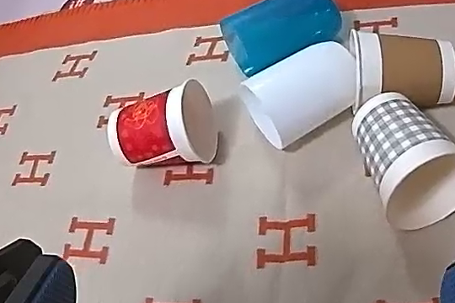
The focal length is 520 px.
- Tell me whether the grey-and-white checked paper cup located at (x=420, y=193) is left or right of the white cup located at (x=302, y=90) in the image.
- Right.
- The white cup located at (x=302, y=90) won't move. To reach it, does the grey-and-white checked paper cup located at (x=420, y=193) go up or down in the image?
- Up.
